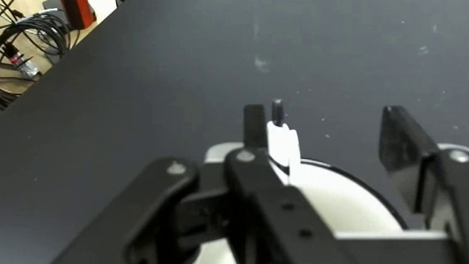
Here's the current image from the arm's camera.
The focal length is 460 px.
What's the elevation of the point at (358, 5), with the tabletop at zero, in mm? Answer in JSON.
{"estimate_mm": 0}

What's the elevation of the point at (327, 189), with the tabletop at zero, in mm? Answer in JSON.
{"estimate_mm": 85}

